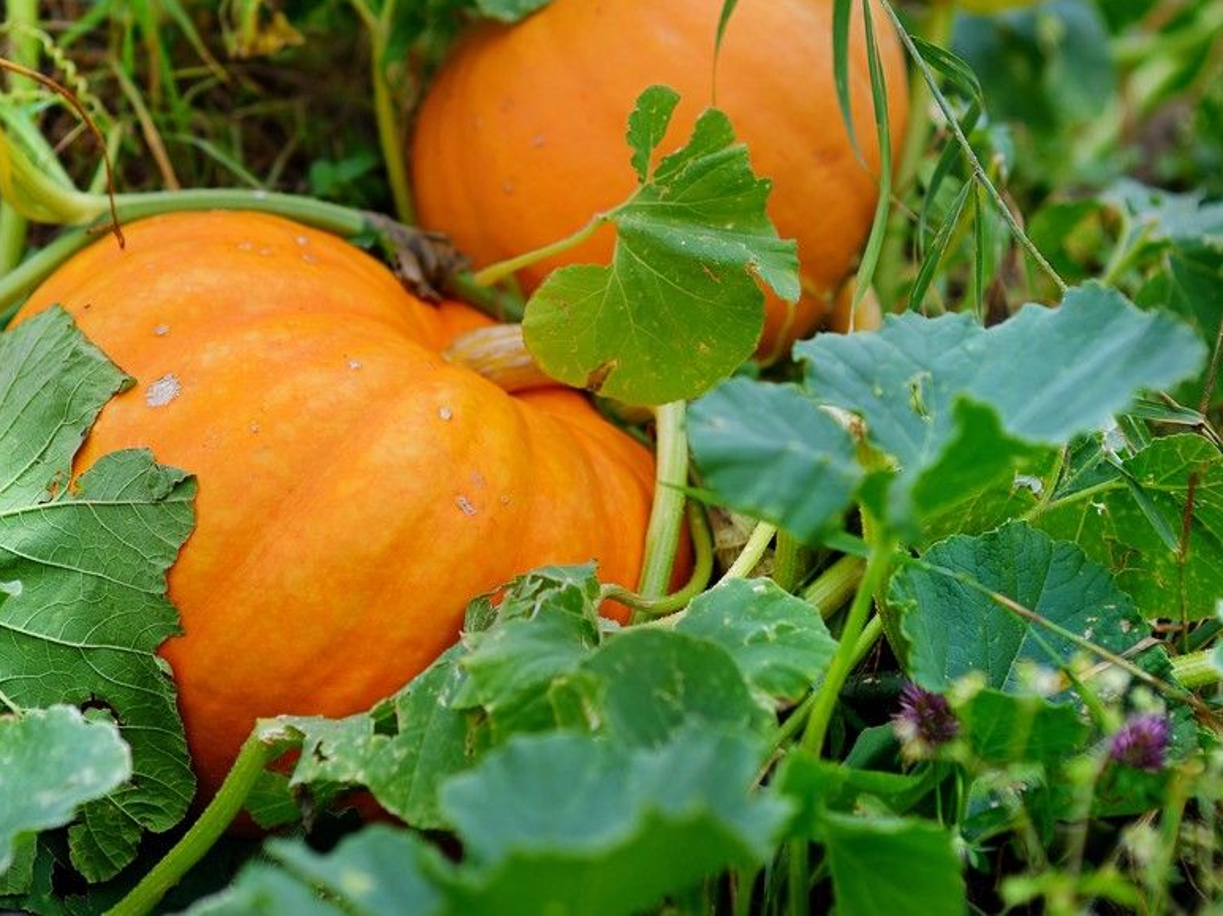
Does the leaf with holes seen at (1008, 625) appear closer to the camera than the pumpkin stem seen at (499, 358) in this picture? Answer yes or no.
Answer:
yes
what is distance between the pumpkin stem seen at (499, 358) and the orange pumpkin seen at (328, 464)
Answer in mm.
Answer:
157 mm
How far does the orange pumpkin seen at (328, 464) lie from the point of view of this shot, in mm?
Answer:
1054 mm
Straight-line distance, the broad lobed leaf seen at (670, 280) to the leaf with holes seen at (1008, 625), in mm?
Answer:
217 mm
